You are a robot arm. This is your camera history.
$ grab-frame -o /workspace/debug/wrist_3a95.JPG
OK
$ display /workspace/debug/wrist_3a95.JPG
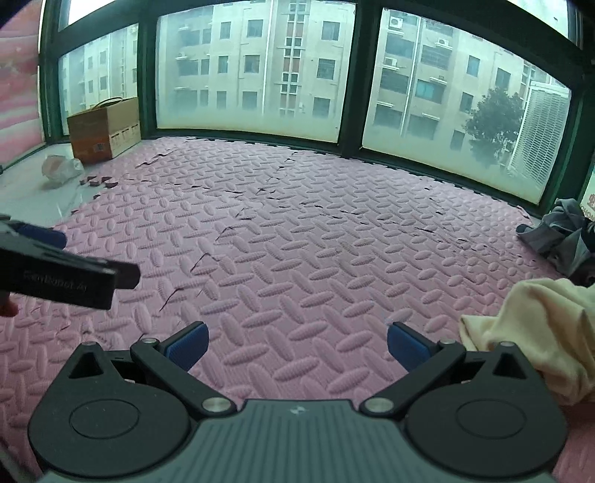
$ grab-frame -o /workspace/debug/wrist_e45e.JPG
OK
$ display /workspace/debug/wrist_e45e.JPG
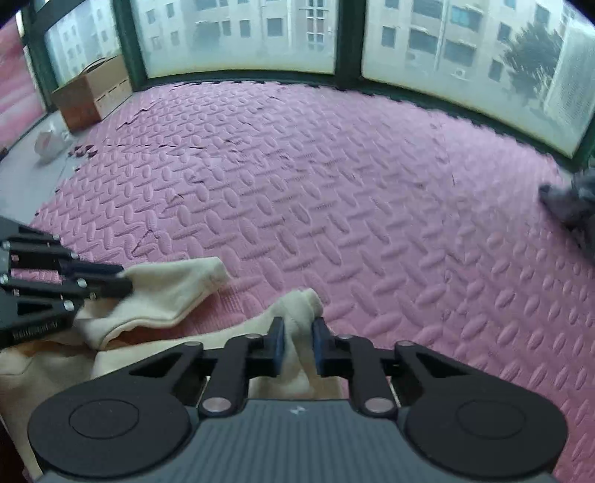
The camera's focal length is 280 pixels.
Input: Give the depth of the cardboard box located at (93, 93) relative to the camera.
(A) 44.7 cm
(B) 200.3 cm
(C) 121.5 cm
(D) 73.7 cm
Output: A
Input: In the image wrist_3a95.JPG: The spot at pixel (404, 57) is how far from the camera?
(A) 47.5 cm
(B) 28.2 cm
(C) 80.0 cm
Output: A
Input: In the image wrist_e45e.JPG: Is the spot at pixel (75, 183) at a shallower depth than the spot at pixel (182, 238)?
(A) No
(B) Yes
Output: A
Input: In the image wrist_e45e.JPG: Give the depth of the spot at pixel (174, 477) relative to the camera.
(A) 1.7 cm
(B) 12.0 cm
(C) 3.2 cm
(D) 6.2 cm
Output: C
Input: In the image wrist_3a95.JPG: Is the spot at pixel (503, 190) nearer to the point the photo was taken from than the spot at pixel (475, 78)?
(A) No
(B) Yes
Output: A
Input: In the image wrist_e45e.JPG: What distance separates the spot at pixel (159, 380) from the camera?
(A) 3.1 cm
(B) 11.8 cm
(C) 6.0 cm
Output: C
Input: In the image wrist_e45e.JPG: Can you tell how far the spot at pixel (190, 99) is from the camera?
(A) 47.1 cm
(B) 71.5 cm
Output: A
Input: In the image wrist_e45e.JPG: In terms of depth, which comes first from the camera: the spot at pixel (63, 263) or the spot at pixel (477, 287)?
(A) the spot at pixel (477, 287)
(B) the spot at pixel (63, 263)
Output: B
